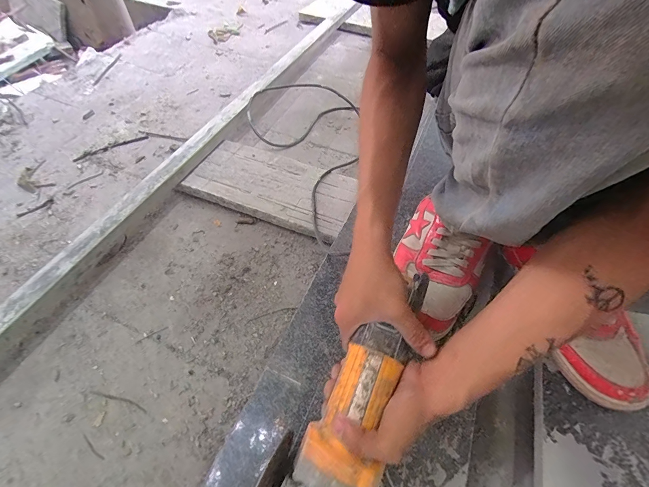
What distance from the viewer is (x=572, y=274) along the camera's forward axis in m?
0.250

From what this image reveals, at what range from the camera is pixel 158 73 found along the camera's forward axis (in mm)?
872

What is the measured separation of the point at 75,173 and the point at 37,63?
111.3 centimetres

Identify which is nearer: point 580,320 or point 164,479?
point 580,320

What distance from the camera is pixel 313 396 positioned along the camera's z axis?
35.6cm

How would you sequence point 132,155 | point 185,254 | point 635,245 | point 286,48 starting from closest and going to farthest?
point 635,245 → point 185,254 → point 132,155 → point 286,48

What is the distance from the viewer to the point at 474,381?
26.2cm

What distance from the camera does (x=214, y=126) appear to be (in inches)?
24.96

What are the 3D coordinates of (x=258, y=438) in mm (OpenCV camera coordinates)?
(-71, 211, 331)

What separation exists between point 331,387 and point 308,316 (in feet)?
0.400

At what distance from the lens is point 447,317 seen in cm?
37.1

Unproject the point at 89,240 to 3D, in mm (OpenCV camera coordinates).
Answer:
(-357, -5, 466)

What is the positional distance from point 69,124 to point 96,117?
0.062 m

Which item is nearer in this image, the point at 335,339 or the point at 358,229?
the point at 358,229

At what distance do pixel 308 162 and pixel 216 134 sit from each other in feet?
0.640

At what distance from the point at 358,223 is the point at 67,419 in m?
0.434

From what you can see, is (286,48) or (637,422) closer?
(637,422)

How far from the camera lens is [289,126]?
0.741m

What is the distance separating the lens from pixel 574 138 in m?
0.137

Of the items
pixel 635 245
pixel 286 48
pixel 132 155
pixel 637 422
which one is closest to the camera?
pixel 635 245

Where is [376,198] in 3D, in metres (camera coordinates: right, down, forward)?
(0.052, -0.045, 0.306)

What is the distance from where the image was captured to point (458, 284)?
39.4 centimetres

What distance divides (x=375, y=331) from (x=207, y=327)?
274 mm
